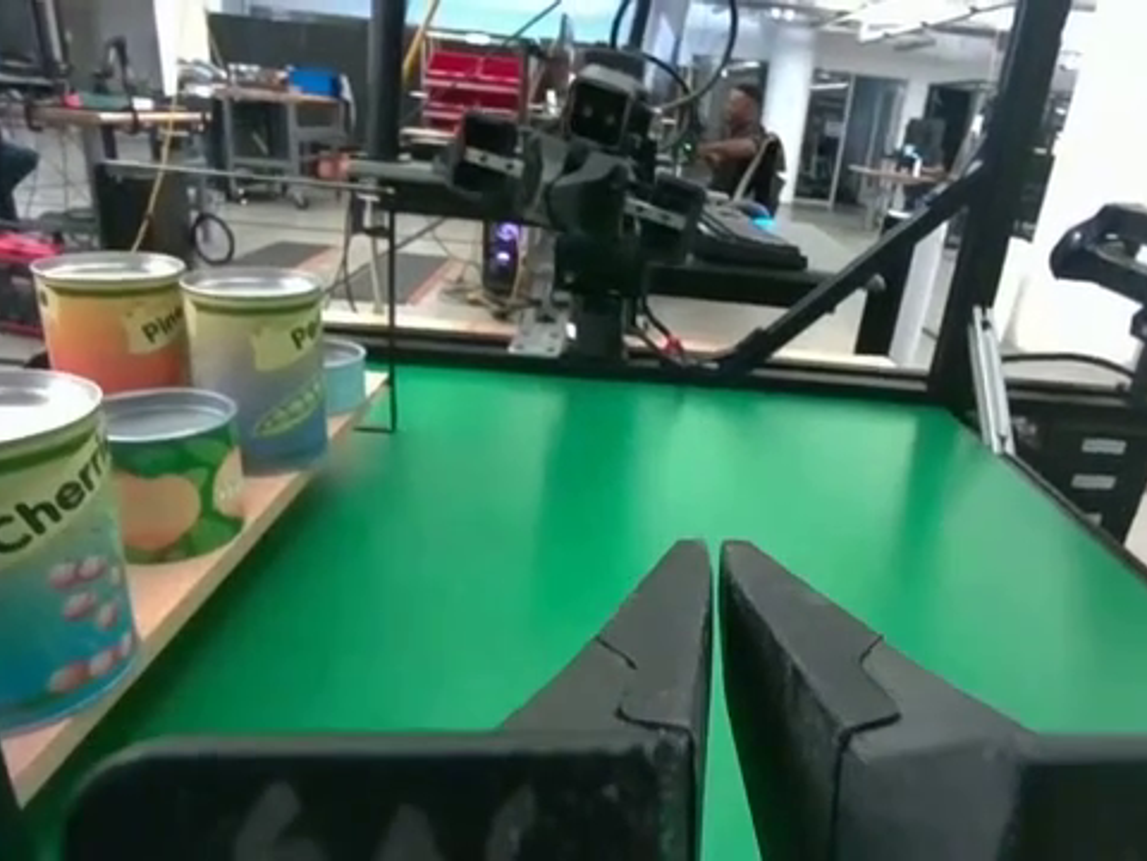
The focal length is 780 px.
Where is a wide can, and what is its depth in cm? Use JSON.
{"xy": [252, 307], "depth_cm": 37.6}
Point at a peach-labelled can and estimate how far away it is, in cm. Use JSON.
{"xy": [108, 290], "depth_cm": 37.9}
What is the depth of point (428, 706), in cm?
33.1
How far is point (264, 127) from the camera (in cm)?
487.2
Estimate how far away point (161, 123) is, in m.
4.326
